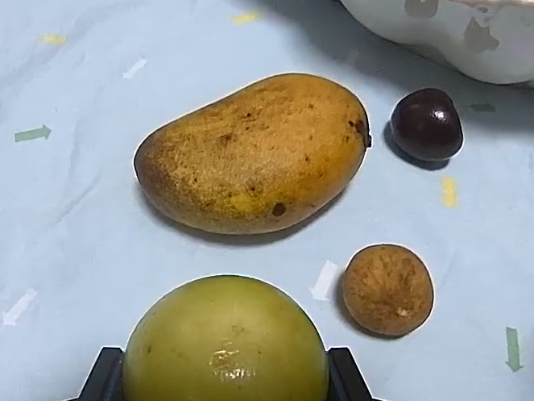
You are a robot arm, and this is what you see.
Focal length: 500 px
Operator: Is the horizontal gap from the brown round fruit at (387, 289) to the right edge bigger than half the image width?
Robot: No.
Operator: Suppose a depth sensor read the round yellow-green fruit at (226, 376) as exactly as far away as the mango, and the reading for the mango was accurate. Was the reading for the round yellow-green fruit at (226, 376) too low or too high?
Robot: Too high.
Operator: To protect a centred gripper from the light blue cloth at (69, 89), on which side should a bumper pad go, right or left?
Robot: Left.
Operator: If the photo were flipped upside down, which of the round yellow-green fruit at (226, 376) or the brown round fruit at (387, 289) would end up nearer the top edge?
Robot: The round yellow-green fruit.
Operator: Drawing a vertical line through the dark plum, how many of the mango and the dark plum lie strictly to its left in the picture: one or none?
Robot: One.
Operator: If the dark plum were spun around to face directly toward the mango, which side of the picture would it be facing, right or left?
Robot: Left.
